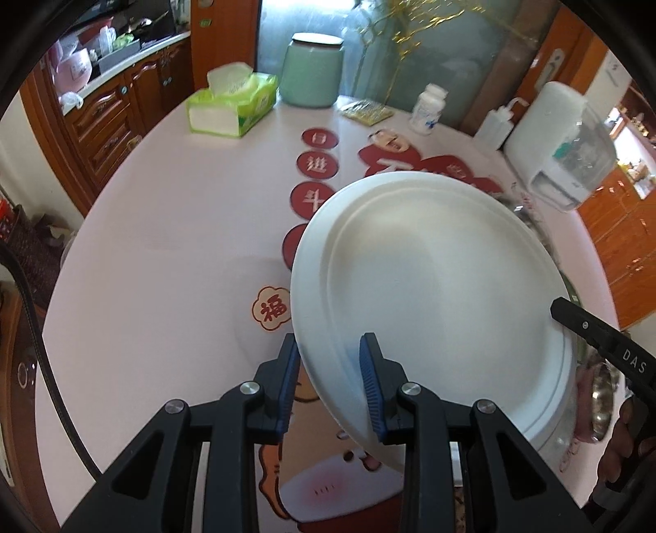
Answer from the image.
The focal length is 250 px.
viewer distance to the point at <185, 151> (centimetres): 28.7
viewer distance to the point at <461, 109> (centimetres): 45.6
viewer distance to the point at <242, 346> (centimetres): 19.3
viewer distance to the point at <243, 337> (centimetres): 19.6
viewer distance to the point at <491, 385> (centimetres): 12.7
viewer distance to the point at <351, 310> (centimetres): 13.9
